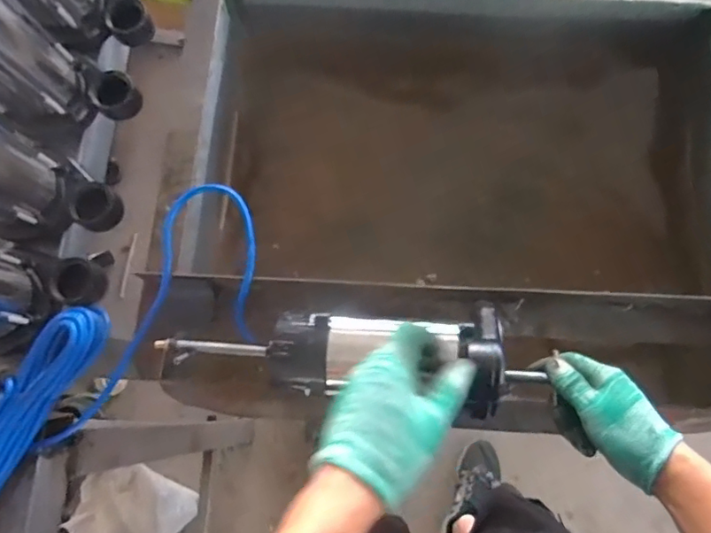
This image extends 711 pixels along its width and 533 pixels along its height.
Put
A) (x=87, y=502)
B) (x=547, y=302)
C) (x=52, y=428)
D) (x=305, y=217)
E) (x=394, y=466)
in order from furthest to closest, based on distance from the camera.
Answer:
(x=87, y=502) → (x=305, y=217) → (x=52, y=428) → (x=547, y=302) → (x=394, y=466)

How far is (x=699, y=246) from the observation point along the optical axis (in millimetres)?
685

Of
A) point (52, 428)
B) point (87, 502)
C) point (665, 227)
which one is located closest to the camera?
point (52, 428)

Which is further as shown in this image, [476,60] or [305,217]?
[305,217]

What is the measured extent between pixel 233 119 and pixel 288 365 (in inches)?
17.10

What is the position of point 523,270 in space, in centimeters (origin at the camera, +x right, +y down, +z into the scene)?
(24.6, 0.6, 72.9)

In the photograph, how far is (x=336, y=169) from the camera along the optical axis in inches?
34.01

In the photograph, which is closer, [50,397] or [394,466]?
[394,466]

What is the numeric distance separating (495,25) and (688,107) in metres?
0.32

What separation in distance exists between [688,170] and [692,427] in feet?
1.26

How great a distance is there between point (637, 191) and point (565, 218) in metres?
0.15

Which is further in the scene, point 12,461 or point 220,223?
point 220,223

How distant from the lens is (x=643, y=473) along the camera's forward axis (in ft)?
1.36

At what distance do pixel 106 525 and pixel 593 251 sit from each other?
46.55 inches

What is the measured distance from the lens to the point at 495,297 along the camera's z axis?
0.60 meters

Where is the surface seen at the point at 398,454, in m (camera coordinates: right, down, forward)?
(0.030, 0.129, 0.347)

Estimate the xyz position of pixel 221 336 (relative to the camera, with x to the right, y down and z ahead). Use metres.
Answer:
(-0.151, 0.081, 0.608)

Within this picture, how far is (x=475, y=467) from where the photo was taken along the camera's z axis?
4.060ft

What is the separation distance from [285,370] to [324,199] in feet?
1.34

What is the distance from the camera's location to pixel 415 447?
0.35 meters

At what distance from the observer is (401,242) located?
2.866 ft

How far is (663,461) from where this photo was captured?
40.6cm

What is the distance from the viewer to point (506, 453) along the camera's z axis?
127.2 centimetres
